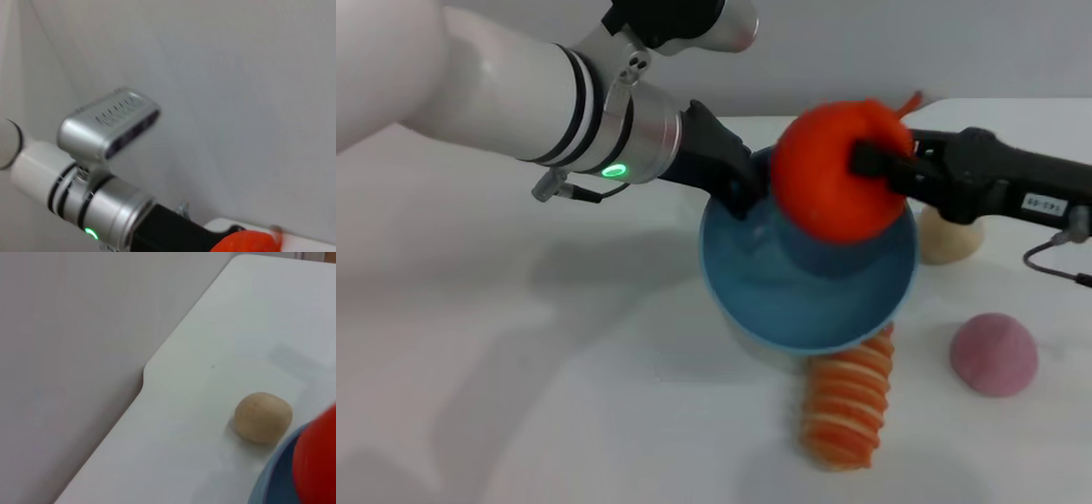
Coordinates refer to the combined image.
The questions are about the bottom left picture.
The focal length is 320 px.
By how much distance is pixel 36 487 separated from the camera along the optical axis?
1.189 ft

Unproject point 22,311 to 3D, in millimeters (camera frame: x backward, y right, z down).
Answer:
(-282, -124, -60)

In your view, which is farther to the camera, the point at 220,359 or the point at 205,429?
the point at 220,359

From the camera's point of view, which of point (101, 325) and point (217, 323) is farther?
point (217, 323)

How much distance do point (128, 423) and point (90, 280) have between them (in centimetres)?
18.1

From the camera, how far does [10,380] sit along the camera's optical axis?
29.2 centimetres

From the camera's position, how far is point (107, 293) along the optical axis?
37.1 cm

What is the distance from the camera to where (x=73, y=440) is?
0.394 m

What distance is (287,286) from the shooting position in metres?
0.578

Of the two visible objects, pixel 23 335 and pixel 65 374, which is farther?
pixel 65 374

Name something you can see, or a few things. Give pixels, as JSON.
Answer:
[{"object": "orange", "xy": [317, 462]}]

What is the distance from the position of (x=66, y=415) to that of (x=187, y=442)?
145 millimetres

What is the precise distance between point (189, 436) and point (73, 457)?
148 millimetres

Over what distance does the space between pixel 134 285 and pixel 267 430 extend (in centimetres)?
23.9

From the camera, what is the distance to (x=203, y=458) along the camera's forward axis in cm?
36.4

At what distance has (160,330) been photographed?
50.4cm

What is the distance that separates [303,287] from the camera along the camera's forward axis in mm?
567

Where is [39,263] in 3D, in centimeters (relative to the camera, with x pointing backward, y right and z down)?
(-28.2, -10.9, -10.1)
